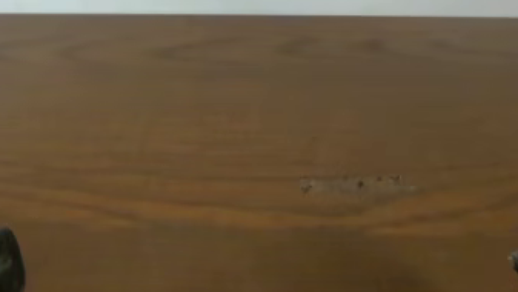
Must the end effector translate rightward to align with the wood grain located at column 125, row 134? (Y/N)
Answer: N.
How far does the hand have to reach forward to get level with the wood grain located at column 125, row 134? (Unit: m) Round it. Use a full sentence.
Answer: Depth-wise, along the approach, the wood grain located at column 125, row 134 lies in front of the fingers by 0.28 m.
